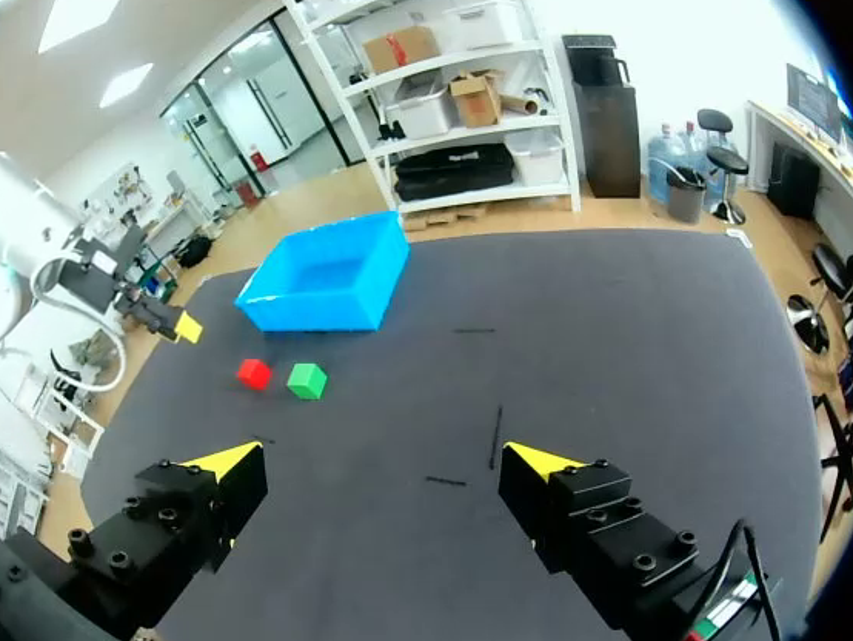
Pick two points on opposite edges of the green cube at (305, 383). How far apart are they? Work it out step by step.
Physical span: about 4.4 cm
Edge pixels: (300, 398), (314, 363)
Apparent span = sqrt((314 - 300)^2 + (398 - 363)^2) = 38 px
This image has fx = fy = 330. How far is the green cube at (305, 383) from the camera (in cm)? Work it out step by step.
Depth = focal length * physical span / apparent span = 330 * 4.4 / 38 = 38.2 cm
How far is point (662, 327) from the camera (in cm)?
25.1
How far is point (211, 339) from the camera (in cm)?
55.7
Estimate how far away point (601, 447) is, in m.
0.22
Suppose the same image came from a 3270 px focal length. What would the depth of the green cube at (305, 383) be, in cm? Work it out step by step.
Depth = focal length * physical span / apparent span = 3270 * 4.4 / 38 = 378.6 cm
